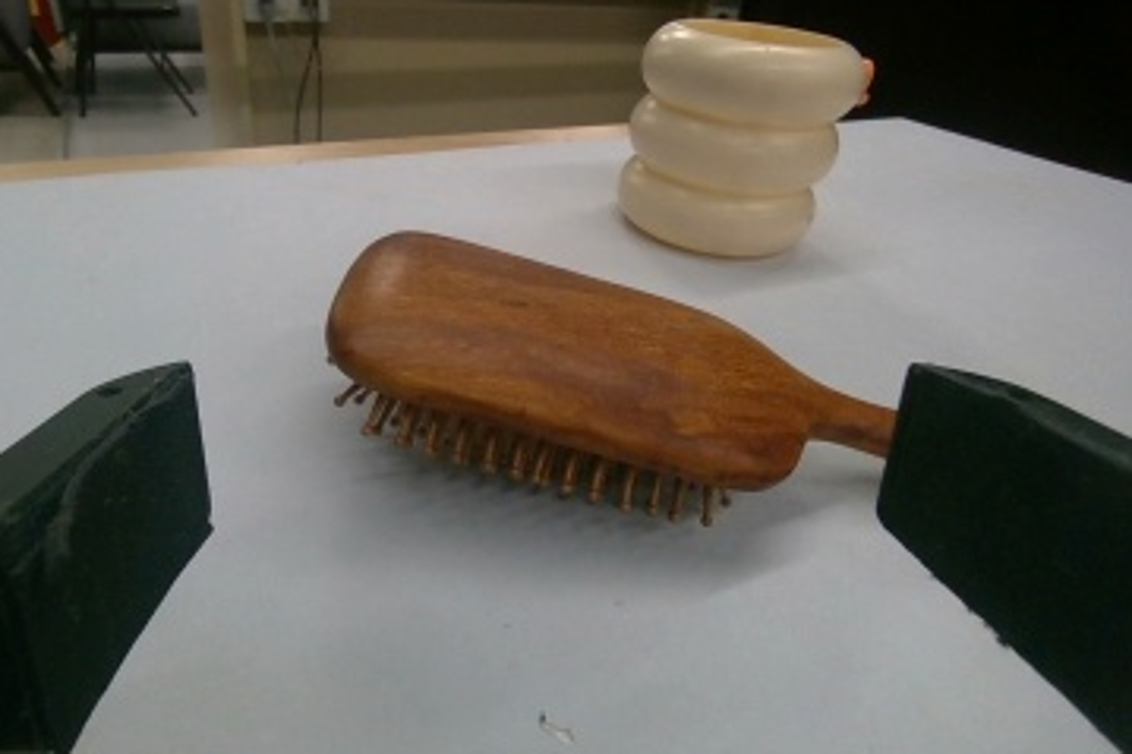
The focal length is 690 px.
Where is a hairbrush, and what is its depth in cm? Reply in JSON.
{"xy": [559, 367], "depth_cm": 17.3}
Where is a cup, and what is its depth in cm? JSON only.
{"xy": [736, 137], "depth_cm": 31.6}
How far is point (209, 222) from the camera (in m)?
0.344
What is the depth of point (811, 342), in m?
0.292
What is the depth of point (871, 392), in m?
0.264
